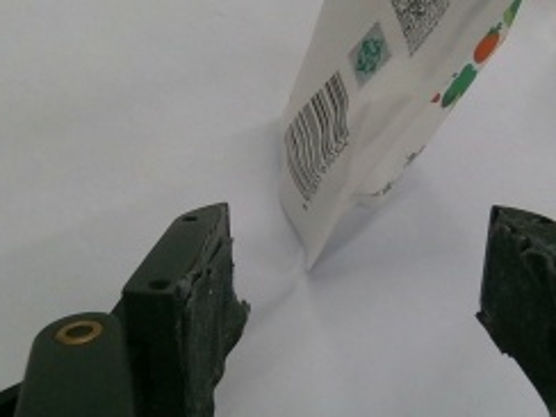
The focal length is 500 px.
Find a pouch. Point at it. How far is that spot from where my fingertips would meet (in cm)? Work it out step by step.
Where the fingertips would meet: pixel (354, 243), depth: about 11.2 cm
Pouch: pixel (397, 74), depth: about 11.3 cm
Ahead = object depth - fingertip depth = 11.3 - 11.2 = 0.1 cm
Right of the fingertips: about 1.0 cm
Down from the fingertips: about -3.9 cm
Straight-line distance = sqrt(ahead^2 + right^2 + down^2) = sqrt(0.1^2 + 1.0^2 + (-3.9)^2) = 4.0 cm
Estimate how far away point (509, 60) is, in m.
0.24
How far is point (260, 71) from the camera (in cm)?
18.9
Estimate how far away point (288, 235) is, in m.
0.16
